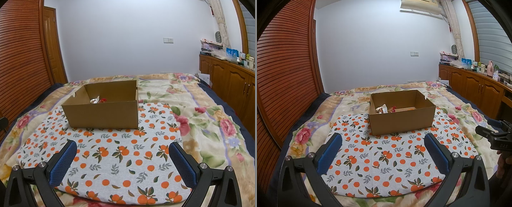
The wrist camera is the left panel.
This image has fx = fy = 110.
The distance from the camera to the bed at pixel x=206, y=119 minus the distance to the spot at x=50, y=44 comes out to -1.0 m.
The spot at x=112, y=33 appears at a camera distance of 1.6 m.
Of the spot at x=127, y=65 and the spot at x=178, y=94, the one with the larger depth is the spot at x=127, y=65.
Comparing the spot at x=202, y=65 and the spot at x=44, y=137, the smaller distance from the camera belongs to the spot at x=44, y=137.
